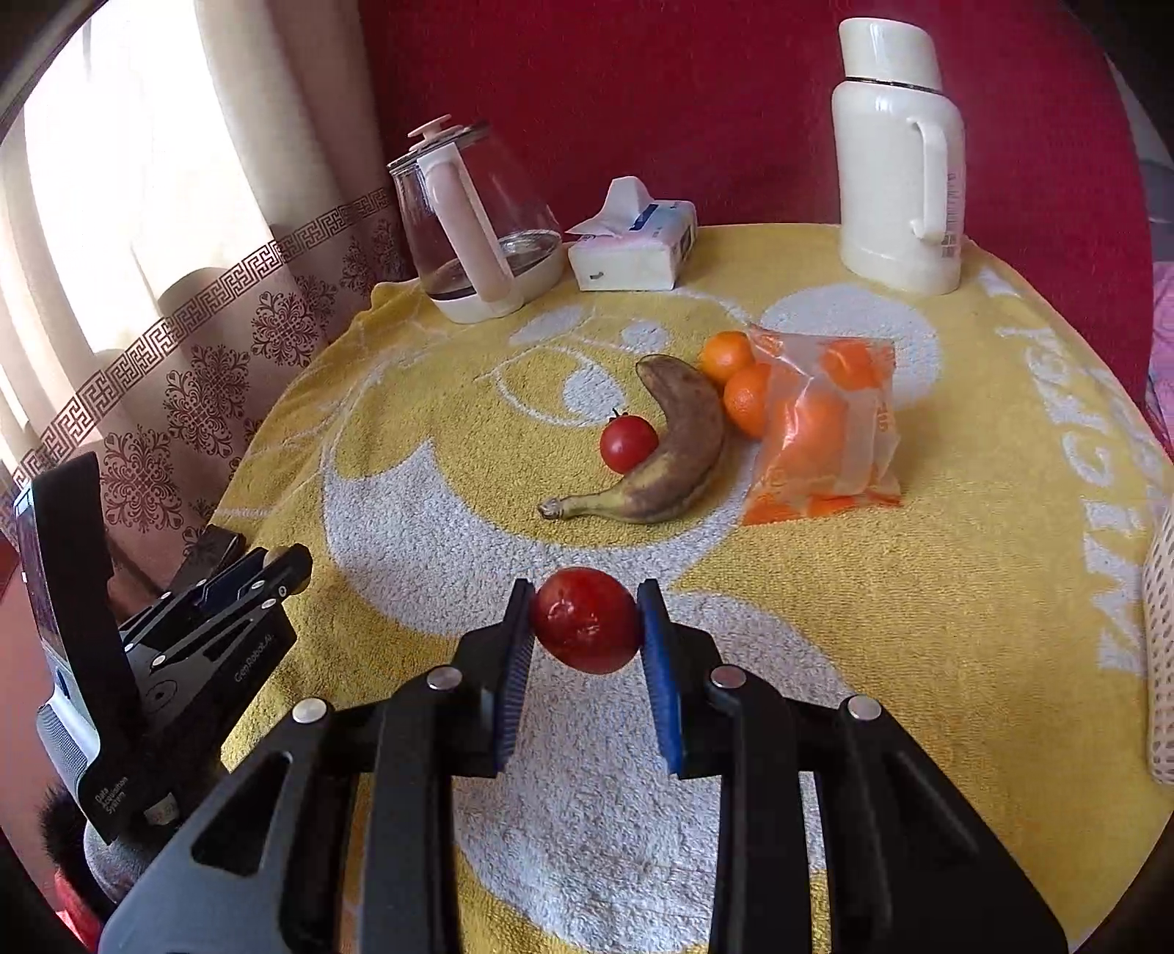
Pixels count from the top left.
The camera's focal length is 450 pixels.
Prompt: For a two-finger grasp, how wide is the red tomato located at (585, 617)?
Response: 3.0 cm

Prompt: Give the depth of the red tomato located at (585, 617) relative to the camera.
Response: 10.7 cm

